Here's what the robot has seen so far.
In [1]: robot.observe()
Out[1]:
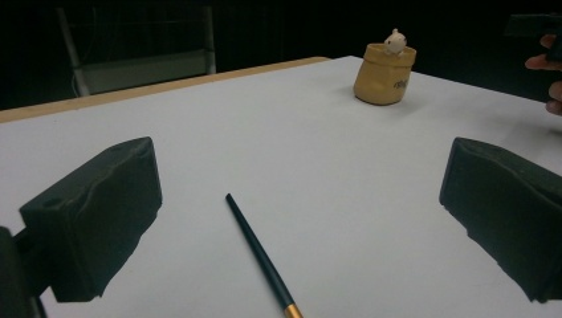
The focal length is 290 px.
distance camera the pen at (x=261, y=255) 18.7 cm
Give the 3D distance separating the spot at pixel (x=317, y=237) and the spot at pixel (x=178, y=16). 203.5 cm
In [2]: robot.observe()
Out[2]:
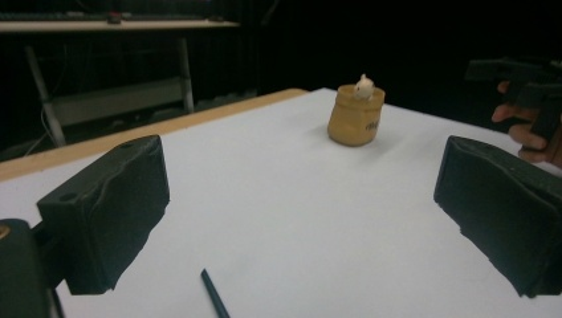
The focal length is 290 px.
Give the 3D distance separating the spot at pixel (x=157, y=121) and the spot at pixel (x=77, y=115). 61.5 cm
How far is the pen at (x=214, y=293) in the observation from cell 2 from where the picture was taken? 21.4 cm
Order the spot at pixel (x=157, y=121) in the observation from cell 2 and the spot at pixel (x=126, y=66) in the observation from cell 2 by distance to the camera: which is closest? the spot at pixel (x=126, y=66) in the observation from cell 2
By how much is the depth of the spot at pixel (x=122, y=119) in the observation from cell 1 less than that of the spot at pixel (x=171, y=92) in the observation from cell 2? 150.1 cm
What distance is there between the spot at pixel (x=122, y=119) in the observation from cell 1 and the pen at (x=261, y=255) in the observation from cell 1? 27.0 cm
